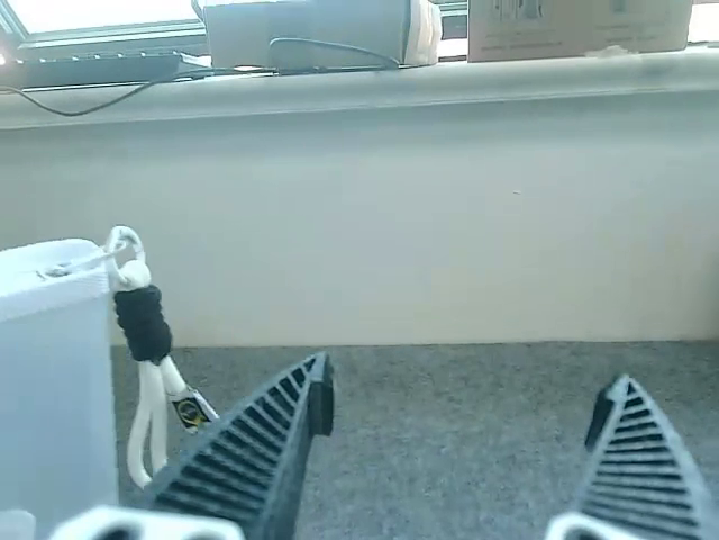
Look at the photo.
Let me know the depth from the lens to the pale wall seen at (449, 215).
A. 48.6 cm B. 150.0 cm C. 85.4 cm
A
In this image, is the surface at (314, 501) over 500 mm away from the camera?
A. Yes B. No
B
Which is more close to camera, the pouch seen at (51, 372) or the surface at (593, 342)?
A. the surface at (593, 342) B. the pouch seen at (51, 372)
B
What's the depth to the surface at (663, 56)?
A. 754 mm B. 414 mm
B
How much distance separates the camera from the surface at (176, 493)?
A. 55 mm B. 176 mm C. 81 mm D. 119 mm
C
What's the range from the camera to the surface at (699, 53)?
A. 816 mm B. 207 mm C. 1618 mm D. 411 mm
D
